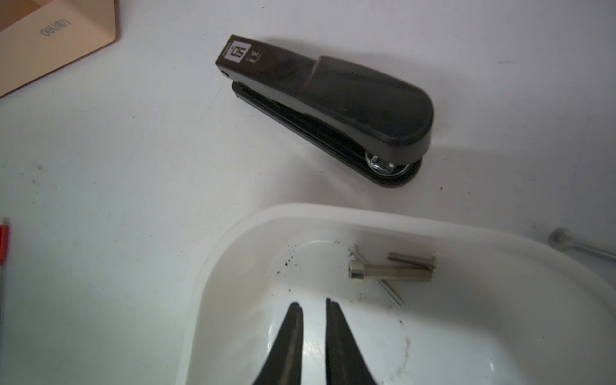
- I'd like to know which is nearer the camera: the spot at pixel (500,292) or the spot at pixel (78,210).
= spot at pixel (500,292)
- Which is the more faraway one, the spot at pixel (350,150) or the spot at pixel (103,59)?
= spot at pixel (103,59)
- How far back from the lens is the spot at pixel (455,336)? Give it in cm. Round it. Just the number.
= 12
